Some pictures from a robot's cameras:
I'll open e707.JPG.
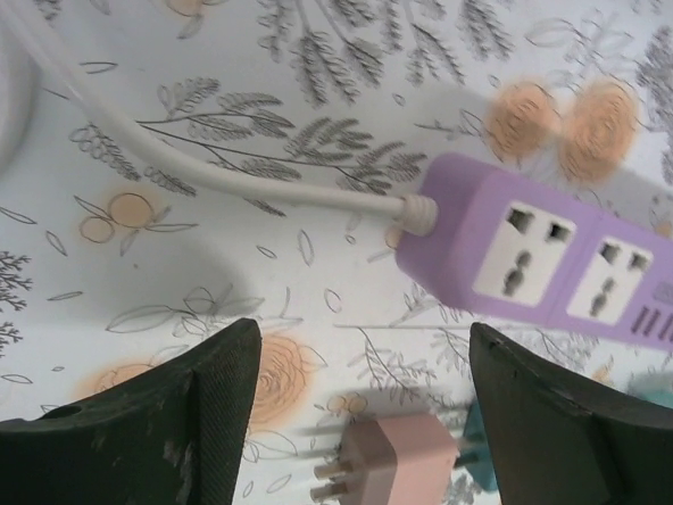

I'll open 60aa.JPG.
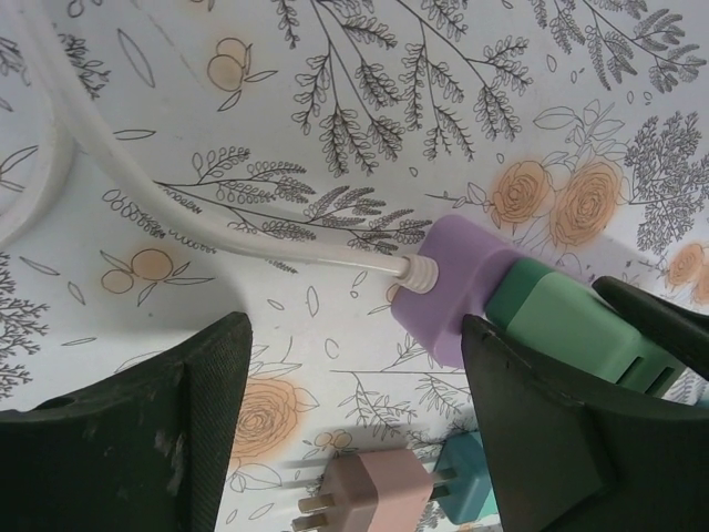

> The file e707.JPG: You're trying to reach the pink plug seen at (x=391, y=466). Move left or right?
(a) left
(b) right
b
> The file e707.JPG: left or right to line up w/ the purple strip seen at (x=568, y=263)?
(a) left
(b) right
b
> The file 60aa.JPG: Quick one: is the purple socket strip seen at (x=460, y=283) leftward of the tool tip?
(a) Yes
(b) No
b
